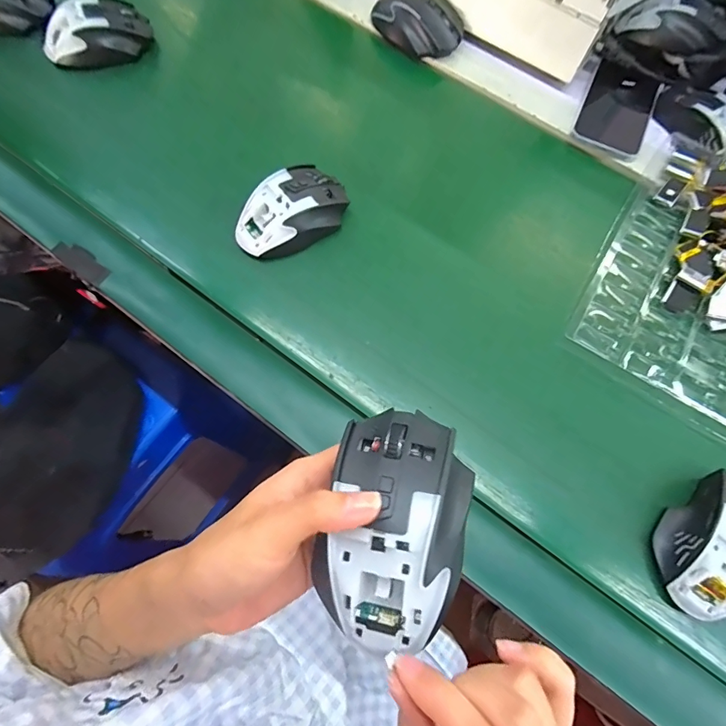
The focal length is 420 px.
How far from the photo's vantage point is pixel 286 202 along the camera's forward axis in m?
0.391

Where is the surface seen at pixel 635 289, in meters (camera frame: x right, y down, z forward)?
(0.269, -0.072, 0.415)

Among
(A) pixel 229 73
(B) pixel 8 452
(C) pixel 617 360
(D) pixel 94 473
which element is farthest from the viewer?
(A) pixel 229 73

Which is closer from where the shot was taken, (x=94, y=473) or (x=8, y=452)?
(x=8, y=452)

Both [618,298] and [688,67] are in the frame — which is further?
[688,67]

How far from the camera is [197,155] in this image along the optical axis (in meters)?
0.686

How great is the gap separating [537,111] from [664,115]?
0.154m

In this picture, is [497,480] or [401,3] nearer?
[497,480]

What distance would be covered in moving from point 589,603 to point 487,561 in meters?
0.079

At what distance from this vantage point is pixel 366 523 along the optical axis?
0.612ft

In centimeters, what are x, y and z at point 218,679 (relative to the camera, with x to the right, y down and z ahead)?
(-9.0, 19.7, 26.1)

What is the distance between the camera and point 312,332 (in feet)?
2.729

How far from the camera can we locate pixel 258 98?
0.695 metres

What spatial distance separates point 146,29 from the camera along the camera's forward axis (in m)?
0.501

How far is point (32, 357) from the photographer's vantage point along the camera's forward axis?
0.544 meters

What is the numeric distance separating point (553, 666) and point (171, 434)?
1.721 feet

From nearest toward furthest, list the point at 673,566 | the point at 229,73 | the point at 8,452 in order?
the point at 673,566 < the point at 8,452 < the point at 229,73

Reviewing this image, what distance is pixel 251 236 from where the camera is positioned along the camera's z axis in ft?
1.326

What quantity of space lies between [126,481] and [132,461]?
0.028 m

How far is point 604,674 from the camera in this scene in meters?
0.315

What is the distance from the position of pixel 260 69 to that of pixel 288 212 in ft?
1.452

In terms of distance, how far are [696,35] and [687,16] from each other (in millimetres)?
24

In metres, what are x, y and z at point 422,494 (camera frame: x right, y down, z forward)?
(0.028, 0.062, 0.197)
